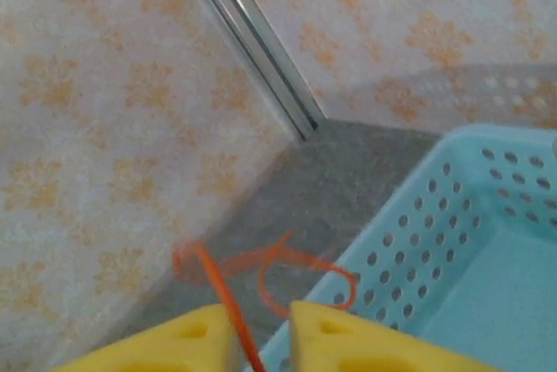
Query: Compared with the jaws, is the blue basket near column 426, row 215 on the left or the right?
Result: right
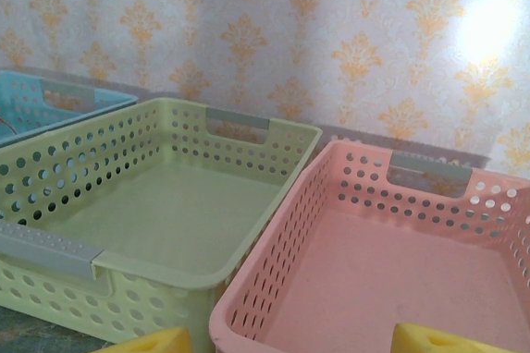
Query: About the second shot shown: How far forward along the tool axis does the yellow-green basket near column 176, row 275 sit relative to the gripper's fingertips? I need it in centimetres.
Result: 7.1 cm
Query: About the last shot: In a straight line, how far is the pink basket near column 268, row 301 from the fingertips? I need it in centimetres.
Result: 14.5 cm
